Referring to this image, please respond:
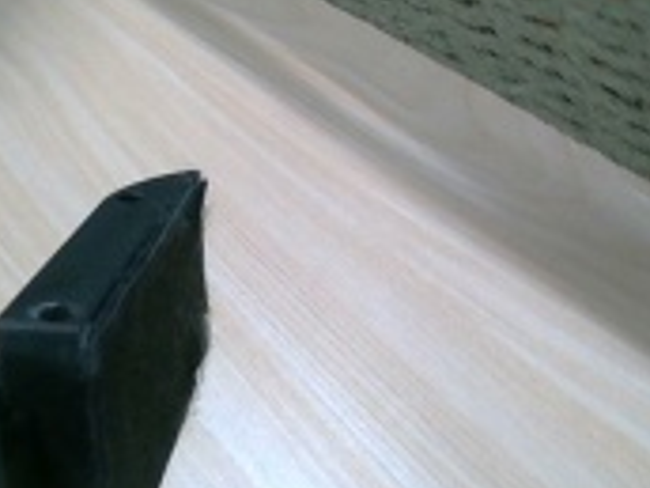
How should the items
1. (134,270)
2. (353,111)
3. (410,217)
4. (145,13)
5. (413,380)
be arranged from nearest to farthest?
(134,270), (413,380), (410,217), (353,111), (145,13)

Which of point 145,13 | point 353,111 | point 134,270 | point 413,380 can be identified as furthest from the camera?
point 145,13

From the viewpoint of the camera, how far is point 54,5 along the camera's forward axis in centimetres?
42.1

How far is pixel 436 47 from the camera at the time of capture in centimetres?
27.0

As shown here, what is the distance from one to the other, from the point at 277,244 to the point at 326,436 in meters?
0.071

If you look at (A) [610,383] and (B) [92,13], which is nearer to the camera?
(A) [610,383]

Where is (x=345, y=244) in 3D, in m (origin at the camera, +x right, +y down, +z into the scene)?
(0.007, -0.001, 0.275)

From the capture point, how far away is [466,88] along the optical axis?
275 mm

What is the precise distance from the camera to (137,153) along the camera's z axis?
0.343 m

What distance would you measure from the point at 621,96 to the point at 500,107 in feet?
0.237

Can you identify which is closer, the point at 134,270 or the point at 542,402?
the point at 134,270

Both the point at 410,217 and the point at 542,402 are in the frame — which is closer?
the point at 542,402

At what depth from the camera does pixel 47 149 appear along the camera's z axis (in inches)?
14.68

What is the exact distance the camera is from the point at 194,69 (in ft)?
1.140

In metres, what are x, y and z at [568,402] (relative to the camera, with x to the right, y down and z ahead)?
(0.065, 0.042, 0.220)

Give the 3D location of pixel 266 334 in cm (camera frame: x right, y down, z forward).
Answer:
(-1.9, 2.9, 27.6)

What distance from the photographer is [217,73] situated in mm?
340

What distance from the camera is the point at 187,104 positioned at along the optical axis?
1.117 ft

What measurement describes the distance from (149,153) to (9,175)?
3.21 inches

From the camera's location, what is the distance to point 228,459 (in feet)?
0.866

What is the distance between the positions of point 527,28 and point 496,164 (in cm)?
6.1

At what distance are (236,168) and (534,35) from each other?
0.140m

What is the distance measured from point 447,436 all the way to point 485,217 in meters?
0.067
